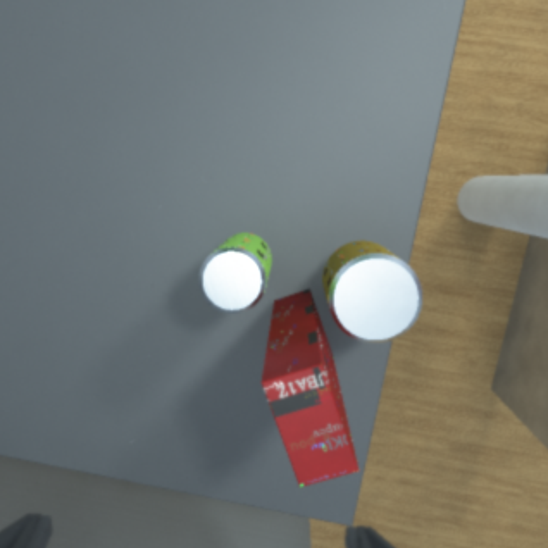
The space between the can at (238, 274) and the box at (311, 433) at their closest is 24mm.
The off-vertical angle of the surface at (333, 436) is 90 degrees.
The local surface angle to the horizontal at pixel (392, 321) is 0 degrees.
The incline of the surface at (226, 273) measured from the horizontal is 0 degrees.
